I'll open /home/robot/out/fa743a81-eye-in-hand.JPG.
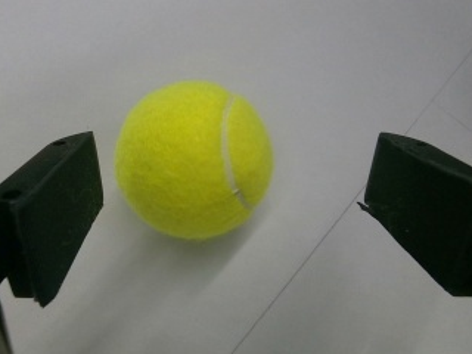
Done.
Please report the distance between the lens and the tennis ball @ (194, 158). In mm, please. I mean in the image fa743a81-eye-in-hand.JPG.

108 mm

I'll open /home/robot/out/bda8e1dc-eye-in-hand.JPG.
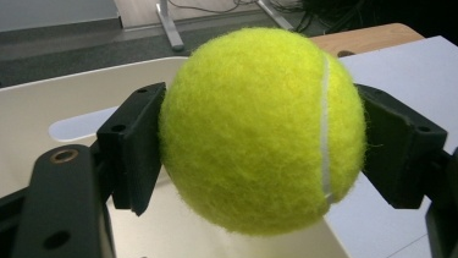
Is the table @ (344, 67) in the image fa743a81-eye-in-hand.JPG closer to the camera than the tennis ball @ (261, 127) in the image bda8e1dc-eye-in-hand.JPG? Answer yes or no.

no

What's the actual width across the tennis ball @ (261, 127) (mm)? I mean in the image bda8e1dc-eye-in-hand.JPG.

68 mm

